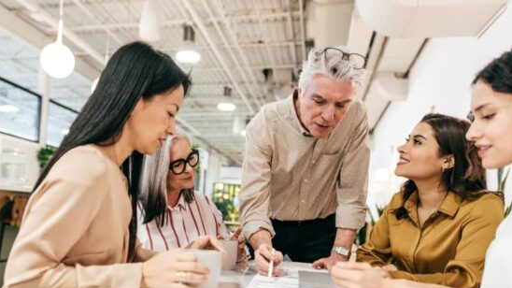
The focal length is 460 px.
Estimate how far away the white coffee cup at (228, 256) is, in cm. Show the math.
Edge pixels: (227, 239), (231, 270)
Actual size ≈ 9.3 cm
Apparent size = √((231 − 227)² + (270 − 239)²) = 31 px
Distance from the camera = focal length × actual size ÷ apparent size = 460 × 9.3 ÷ 31 = 138.0 cm
